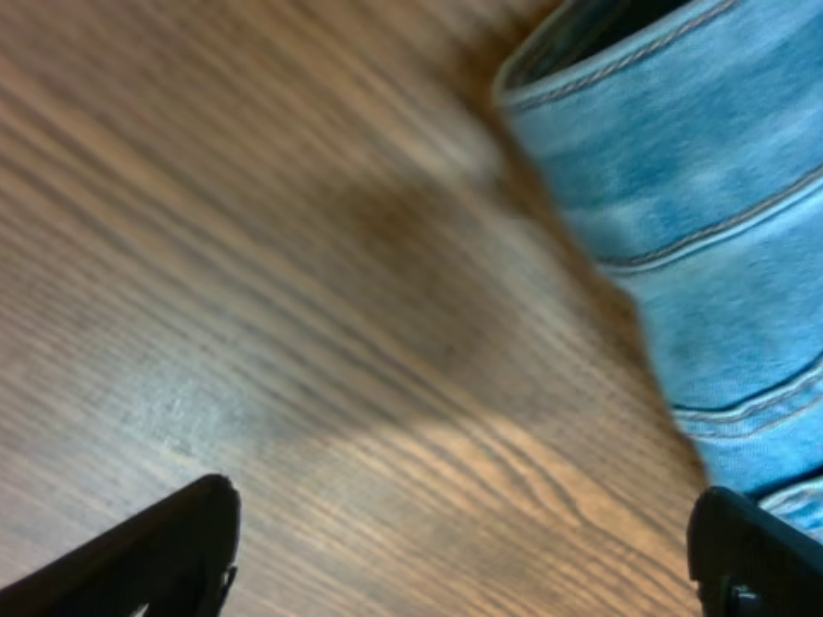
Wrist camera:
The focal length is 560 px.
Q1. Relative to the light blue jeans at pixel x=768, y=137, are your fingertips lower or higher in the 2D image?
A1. lower

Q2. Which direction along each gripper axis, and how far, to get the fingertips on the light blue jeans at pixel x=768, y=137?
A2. 5.0 cm to the right, 5.8 cm up, 2.3 cm forward

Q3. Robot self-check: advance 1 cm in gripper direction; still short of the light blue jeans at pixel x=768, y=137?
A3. yes

